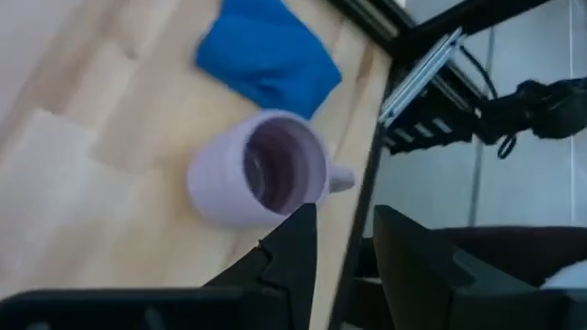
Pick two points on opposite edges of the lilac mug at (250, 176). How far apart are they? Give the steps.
True span ≈ 12.3 cm
Opposite edges: (194, 205), (321, 141)
Span in the image = sqrt((321 - 194)^2 + (205 - 141)^2) = 142 px
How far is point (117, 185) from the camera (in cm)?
26.9
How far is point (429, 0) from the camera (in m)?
2.036
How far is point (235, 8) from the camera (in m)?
0.346
